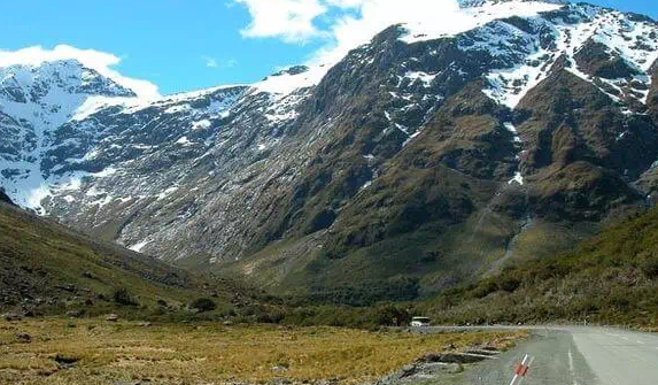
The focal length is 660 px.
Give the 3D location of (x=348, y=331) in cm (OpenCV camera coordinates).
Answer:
(230, 1659, 7990)

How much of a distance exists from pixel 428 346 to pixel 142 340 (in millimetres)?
28690

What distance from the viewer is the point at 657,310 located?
7429cm

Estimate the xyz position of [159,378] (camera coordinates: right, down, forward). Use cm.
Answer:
(-825, 903, 3225)

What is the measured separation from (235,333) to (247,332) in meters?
2.42

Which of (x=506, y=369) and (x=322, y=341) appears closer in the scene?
(x=506, y=369)

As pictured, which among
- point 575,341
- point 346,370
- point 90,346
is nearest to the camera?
point 346,370

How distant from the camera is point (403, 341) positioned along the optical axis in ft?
170

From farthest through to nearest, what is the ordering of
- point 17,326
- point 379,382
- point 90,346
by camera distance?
point 17,326 → point 90,346 → point 379,382

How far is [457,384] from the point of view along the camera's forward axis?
2400 centimetres

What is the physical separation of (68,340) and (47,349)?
11.3 metres

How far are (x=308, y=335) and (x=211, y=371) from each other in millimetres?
39490

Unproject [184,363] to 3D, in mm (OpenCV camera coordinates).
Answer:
(-8843, 10452, 40620)

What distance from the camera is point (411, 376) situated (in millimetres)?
27136

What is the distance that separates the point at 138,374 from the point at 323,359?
422 inches

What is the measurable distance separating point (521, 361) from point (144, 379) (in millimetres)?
17596

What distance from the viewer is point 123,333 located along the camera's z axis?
227ft

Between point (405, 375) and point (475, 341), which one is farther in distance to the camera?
point (475, 341)

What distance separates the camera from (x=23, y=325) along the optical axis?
69426mm

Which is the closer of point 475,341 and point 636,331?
point 475,341

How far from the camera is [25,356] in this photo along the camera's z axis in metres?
42.8

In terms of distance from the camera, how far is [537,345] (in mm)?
41388

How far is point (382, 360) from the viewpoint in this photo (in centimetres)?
3545
